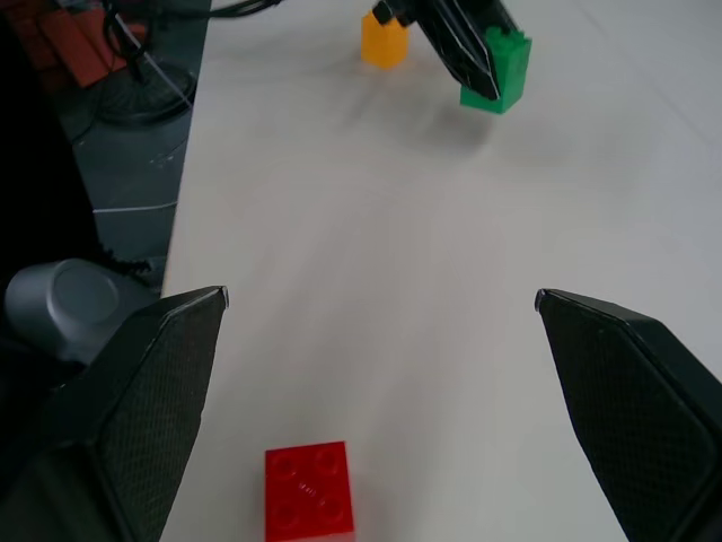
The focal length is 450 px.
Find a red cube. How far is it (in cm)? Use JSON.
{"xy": [308, 492], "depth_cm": 15.7}
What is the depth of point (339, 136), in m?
0.332
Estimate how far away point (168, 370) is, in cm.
7.1
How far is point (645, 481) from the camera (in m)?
0.065
